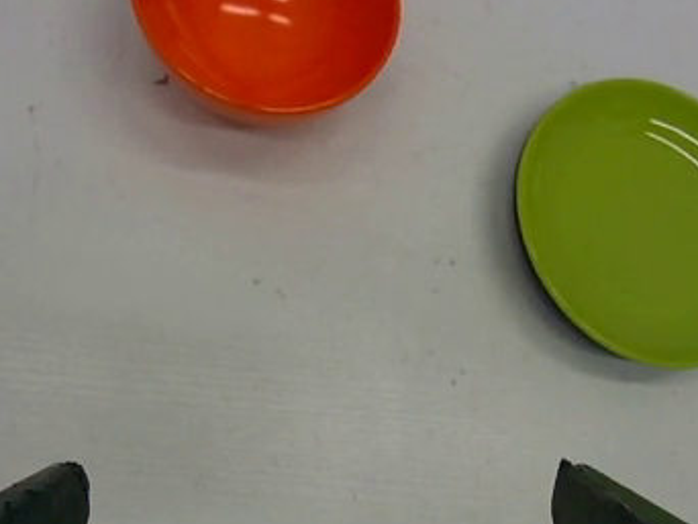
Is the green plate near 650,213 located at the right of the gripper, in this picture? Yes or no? yes
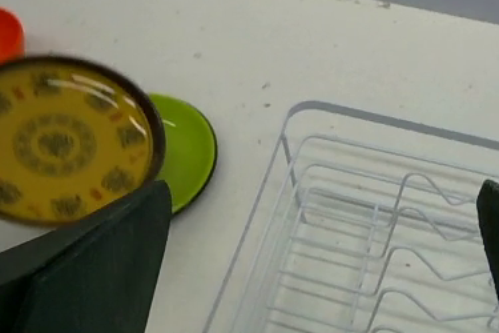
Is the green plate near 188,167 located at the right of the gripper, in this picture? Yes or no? no
